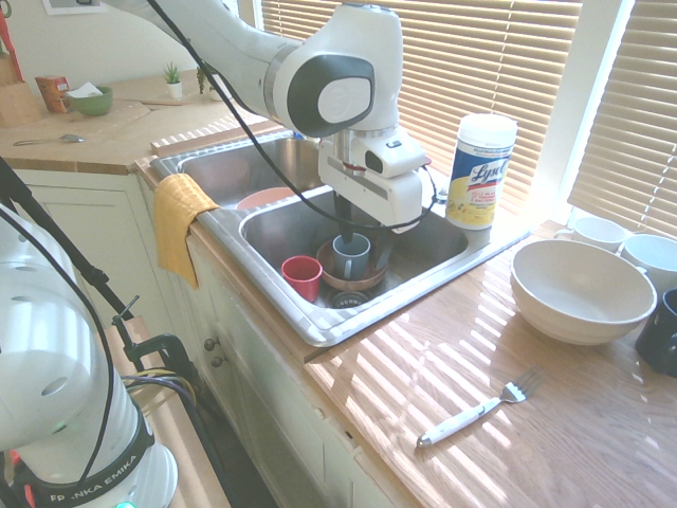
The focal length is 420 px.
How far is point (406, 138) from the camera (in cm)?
53.3
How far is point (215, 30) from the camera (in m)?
0.441
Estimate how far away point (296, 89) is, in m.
0.416
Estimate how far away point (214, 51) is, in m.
0.454
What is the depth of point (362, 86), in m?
0.442
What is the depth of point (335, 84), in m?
0.422
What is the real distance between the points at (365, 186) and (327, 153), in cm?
9.5
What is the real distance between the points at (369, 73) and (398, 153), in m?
0.102
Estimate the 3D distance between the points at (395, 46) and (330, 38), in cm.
7.9
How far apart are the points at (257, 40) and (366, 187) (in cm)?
22.1
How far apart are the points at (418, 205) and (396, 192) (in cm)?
4.3
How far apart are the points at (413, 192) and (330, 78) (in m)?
0.174
